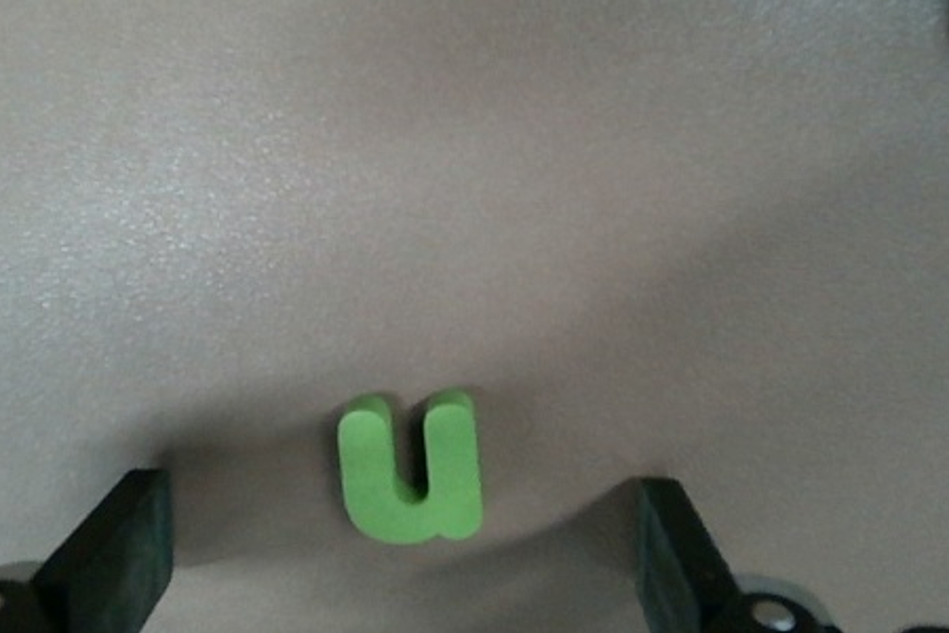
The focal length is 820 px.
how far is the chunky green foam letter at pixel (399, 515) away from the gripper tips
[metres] Estimated at 0.027 m.
